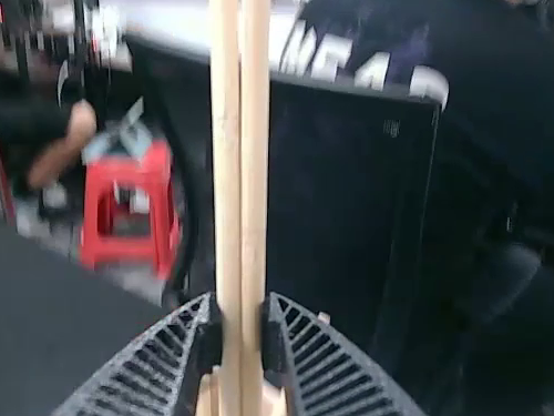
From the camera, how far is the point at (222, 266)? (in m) 0.131
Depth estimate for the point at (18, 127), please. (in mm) 1587
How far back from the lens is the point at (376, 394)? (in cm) 9.2
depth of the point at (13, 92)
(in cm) 182.0
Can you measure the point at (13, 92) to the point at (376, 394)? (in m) 2.030
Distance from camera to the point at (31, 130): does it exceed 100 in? nope
